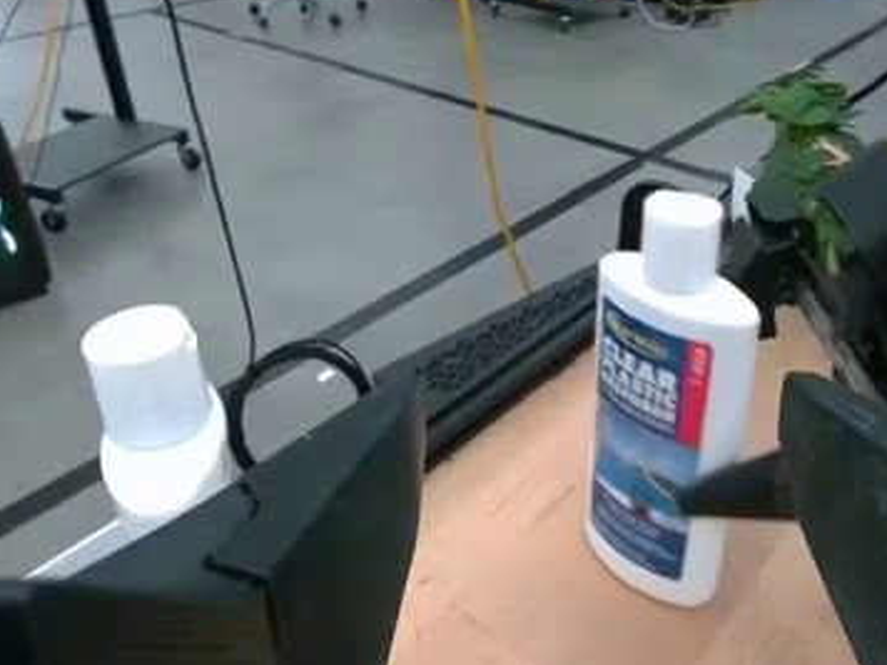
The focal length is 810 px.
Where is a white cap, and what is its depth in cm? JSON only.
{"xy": [143, 347], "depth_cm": 20.2}
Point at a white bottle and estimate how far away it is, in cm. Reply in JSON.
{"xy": [678, 317], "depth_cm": 27.5}
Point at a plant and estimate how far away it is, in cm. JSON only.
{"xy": [801, 100], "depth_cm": 52.5}
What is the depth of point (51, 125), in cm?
316.8
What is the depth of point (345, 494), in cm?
7.3
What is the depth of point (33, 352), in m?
2.063
